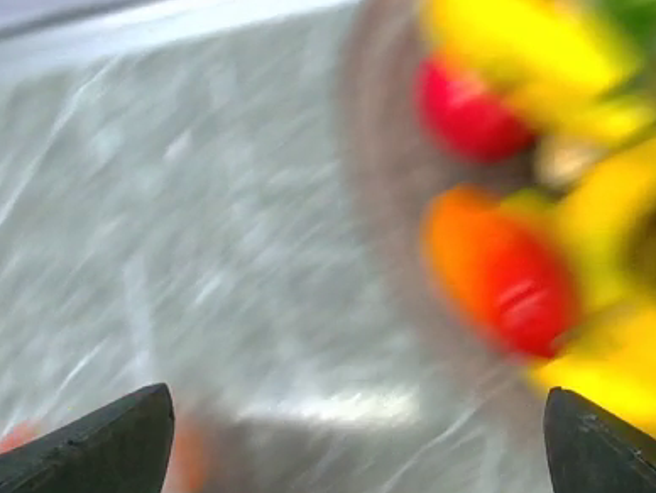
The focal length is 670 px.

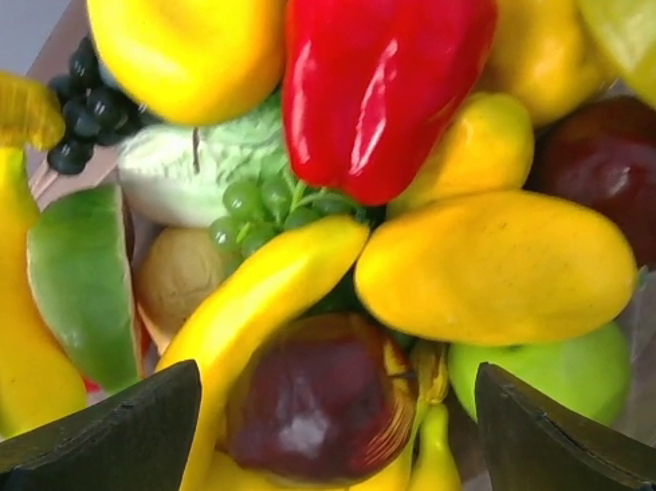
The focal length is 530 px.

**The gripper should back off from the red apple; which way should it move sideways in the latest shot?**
left

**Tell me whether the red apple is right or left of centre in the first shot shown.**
right

